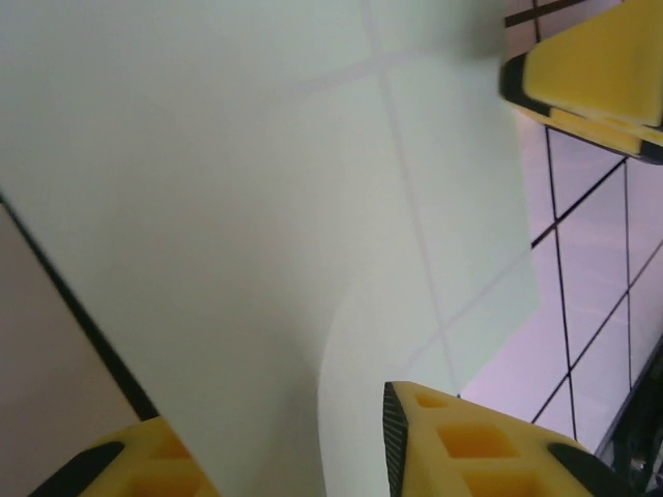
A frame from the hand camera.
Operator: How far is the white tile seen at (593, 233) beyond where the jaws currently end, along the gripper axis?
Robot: 6.1 in
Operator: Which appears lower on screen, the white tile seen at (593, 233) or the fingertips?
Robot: the fingertips
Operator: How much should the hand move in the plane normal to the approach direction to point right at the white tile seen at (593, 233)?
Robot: right: 6.2 in and down: 1.1 in
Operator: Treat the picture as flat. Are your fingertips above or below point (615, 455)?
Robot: above
